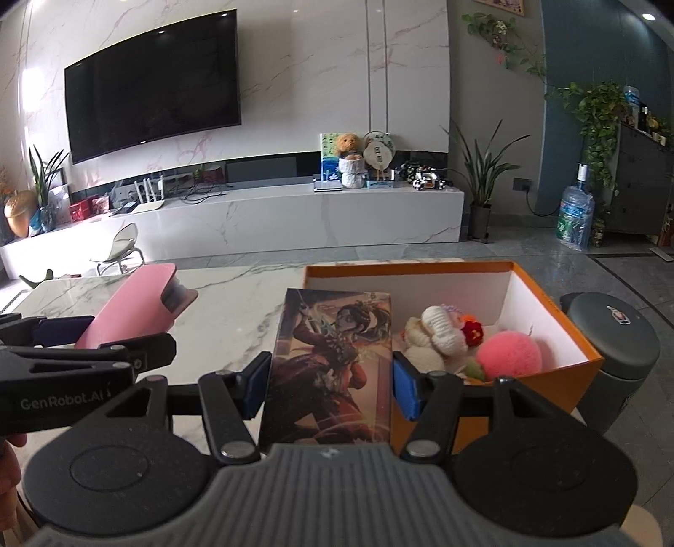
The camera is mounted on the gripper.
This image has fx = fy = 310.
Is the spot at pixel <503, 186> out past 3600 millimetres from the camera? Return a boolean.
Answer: false
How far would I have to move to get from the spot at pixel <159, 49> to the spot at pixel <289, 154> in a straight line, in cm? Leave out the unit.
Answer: 103
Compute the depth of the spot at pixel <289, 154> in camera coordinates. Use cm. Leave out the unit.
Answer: 170
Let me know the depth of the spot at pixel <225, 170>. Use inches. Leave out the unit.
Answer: 67
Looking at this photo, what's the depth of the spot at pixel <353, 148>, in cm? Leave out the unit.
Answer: 157
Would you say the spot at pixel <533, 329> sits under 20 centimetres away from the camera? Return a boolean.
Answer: false
